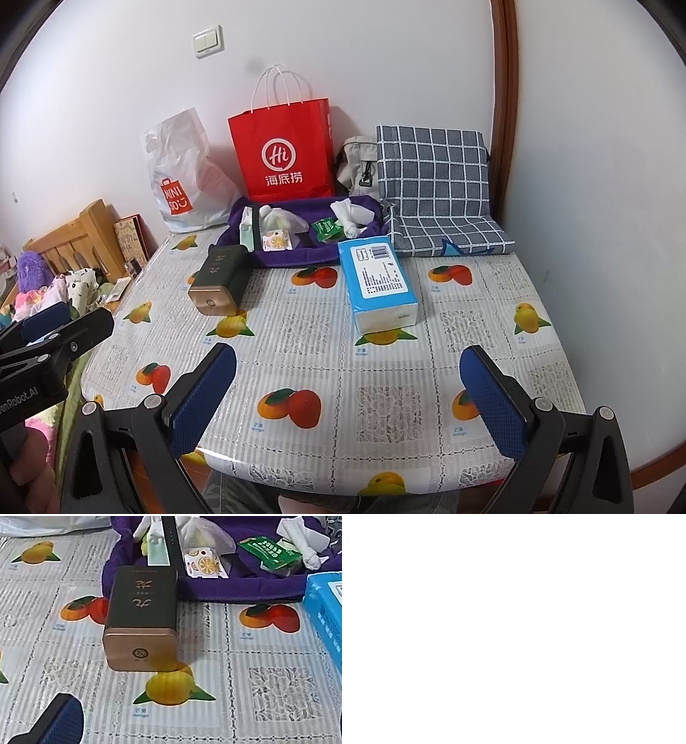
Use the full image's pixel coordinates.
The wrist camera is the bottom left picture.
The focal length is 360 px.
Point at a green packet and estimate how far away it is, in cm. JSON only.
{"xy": [268, 552], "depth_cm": 55.3}
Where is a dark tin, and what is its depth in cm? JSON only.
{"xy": [141, 619], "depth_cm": 38.0}
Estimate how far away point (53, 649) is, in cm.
41.6
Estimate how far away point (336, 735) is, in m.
0.35
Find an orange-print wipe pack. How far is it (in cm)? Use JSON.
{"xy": [207, 564], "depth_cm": 52.1}
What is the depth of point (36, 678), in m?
0.38
